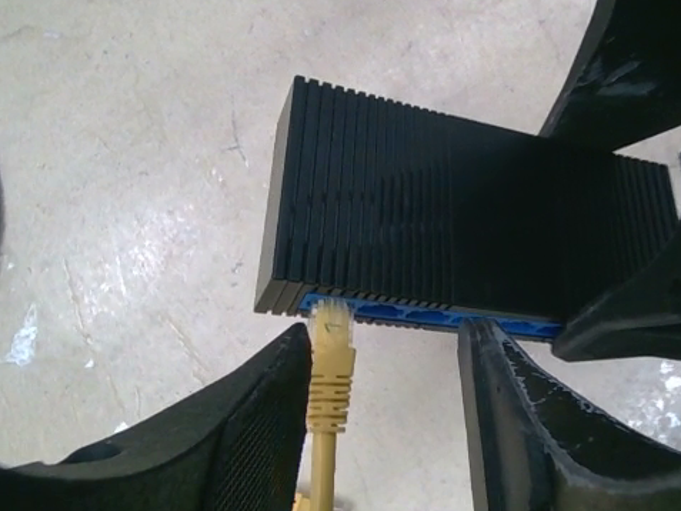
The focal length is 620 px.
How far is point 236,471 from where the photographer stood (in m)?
0.083

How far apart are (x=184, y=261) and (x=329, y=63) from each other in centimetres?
12.5

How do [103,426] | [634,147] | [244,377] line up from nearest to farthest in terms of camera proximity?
[244,377]
[634,147]
[103,426]

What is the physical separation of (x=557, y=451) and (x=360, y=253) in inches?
4.10

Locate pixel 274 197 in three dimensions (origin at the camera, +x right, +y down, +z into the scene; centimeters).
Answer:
(-1.8, -1.7, 18.1)

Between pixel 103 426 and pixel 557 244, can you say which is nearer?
pixel 557 244

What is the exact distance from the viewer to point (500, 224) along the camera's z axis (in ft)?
0.611

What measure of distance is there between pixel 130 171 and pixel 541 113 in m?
0.213

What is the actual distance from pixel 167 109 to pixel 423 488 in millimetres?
230

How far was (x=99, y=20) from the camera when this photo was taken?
340 millimetres

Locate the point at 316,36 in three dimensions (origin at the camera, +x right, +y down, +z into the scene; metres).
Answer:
(-0.012, -0.116, 0.324)

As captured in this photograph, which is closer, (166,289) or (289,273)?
(289,273)

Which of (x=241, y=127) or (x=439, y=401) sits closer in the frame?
(x=439, y=401)

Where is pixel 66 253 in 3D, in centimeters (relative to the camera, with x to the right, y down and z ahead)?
(-13.5, -0.2, 32.8)

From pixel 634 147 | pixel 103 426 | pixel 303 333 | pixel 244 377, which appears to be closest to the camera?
pixel 244 377

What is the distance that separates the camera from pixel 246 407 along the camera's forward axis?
0.095 m

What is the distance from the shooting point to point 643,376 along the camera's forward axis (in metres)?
0.286

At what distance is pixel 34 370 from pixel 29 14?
18.6 cm

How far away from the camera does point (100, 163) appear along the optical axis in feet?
1.086

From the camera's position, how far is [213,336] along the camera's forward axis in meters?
0.314

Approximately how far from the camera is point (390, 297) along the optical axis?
17.1 cm

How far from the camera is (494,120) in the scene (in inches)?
12.11

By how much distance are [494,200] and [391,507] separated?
0.572 ft
